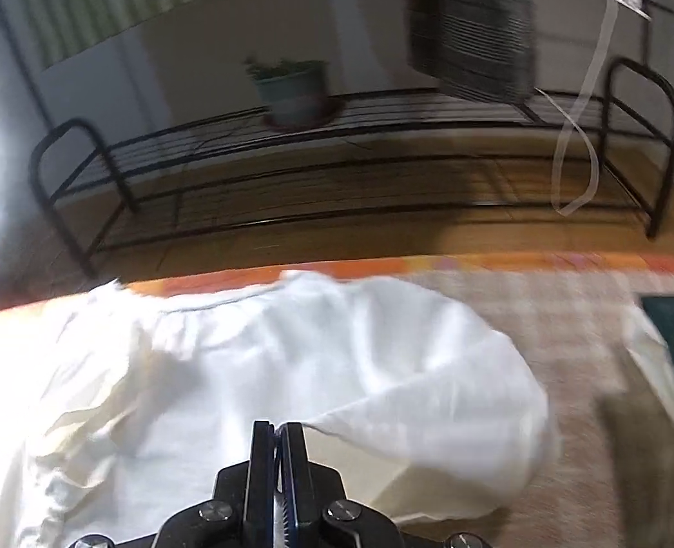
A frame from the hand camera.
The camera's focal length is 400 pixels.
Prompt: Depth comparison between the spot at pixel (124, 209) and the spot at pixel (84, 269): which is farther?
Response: the spot at pixel (124, 209)

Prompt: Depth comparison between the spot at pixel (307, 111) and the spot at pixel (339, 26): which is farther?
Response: the spot at pixel (339, 26)

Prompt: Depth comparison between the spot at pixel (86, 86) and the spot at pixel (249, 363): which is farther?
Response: the spot at pixel (86, 86)

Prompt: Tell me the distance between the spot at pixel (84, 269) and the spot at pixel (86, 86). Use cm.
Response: about 69.1 centimeters

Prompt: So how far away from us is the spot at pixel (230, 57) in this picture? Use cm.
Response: about 105.5 centimeters

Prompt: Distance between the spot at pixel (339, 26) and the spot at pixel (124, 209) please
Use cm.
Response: about 87.6 centimeters

